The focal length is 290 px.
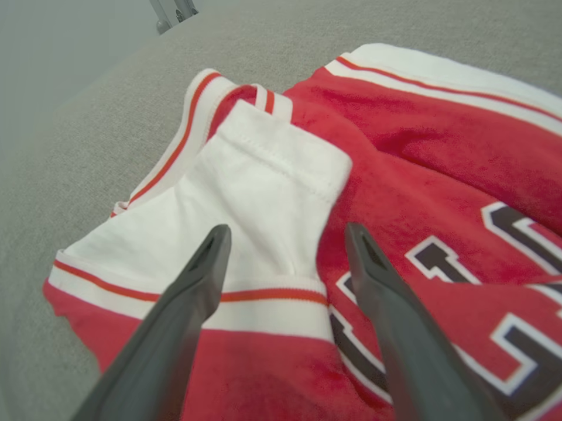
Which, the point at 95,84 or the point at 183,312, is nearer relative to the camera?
the point at 183,312

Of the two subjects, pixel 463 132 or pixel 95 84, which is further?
pixel 95 84

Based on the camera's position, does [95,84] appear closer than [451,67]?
No

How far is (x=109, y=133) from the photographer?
0.250 metres

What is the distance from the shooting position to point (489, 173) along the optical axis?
0.338ft

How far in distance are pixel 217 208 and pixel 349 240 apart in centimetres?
6.1

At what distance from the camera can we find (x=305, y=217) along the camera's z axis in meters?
0.103

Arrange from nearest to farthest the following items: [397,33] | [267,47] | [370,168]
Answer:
1. [370,168]
2. [397,33]
3. [267,47]

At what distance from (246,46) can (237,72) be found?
5.1 centimetres

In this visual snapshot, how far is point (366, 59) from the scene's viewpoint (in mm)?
170

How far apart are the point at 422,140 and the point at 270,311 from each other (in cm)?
9.1

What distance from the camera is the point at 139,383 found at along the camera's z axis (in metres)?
0.054

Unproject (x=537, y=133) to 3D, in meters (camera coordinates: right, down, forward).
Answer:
(0.087, -0.026, 0.096)

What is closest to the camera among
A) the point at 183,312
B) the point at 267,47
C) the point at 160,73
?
the point at 183,312

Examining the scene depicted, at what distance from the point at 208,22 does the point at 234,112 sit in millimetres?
326

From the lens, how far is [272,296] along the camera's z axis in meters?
0.102

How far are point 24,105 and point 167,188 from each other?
872mm

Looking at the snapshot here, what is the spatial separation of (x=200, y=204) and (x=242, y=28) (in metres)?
0.257

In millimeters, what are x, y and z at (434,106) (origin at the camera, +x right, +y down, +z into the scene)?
(63, -43, 119)

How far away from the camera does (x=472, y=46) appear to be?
0.177 metres

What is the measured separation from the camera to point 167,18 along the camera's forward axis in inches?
36.03

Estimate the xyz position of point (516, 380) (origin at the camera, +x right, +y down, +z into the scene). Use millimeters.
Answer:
(55, 40, 66)

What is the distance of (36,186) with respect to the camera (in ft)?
0.816
